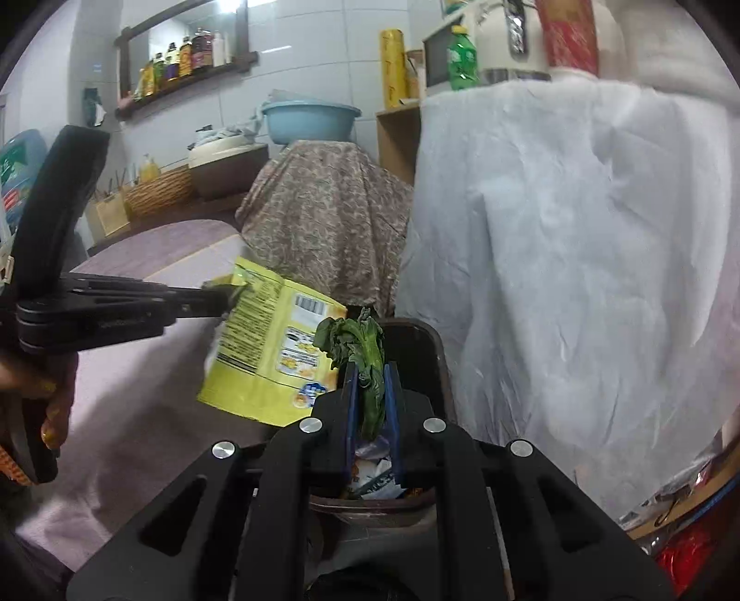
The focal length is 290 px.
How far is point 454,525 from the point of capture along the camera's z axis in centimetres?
4.0

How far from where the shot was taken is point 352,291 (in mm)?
1011

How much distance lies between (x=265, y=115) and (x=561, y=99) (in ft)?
3.01

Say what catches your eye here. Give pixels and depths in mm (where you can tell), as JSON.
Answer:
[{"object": "dark bin", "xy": [416, 342], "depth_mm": 458}, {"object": "wilted green leaf", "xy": [366, 356]}]

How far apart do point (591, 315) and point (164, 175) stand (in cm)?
113.5

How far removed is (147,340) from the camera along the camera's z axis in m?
0.21

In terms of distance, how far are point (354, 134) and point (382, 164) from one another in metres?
0.19

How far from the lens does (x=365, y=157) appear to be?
0.81 metres

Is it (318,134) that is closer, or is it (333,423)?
(333,423)

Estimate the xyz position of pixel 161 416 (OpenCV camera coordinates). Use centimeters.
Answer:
(-16.1, 9.0, 16.0)

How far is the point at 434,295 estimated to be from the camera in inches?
24.68

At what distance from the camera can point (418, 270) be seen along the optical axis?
0.67 meters

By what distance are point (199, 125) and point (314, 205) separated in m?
0.82

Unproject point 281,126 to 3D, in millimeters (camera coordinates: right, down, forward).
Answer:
(-293, -562, 772)

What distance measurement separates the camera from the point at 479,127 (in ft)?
1.16

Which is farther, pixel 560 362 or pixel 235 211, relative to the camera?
pixel 235 211

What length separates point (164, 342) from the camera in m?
0.21

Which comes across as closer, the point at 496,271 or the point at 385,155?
the point at 496,271
